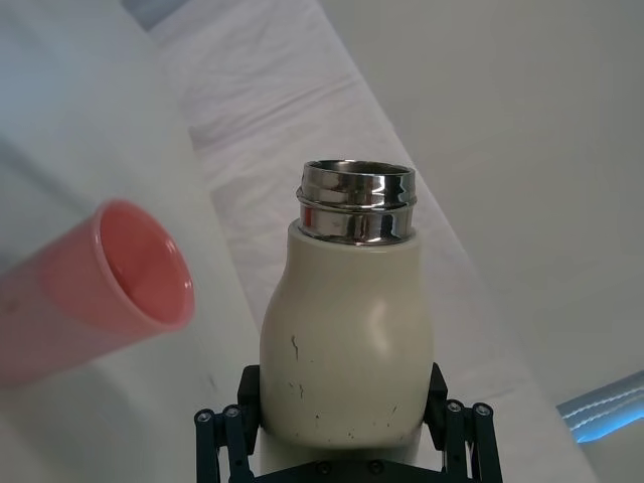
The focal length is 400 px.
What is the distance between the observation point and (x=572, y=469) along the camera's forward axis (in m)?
0.460

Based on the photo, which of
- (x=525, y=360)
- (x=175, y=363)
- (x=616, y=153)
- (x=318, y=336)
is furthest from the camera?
(x=616, y=153)

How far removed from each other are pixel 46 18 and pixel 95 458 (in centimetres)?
40.5

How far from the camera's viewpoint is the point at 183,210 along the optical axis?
18.75 inches

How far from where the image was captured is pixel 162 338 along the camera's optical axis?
31.5 cm

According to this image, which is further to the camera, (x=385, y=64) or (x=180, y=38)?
(x=385, y=64)

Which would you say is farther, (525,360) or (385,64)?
(385,64)

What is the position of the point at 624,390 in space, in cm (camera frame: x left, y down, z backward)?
(-49.7, 23.8, -65.3)

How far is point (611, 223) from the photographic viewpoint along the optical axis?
0.729 m

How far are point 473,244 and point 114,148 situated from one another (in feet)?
2.164

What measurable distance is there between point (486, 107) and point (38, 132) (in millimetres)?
805

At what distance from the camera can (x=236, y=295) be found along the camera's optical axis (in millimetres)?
512

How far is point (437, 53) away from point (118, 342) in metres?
0.911

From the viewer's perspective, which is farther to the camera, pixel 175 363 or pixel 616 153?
pixel 616 153

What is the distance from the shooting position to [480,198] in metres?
0.819

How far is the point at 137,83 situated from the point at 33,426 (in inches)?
18.86

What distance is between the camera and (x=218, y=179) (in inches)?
26.51

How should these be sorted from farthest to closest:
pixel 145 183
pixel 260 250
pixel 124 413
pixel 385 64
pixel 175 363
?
pixel 385 64
pixel 260 250
pixel 145 183
pixel 175 363
pixel 124 413

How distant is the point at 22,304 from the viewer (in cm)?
16.0

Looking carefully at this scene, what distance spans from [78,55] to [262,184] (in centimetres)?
30.5

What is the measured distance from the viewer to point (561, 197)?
0.759m

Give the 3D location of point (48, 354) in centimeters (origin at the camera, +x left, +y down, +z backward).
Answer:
(11.9, 4.6, -16.9)

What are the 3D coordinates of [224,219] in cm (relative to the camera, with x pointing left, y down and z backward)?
(16.5, -4.6, -65.0)
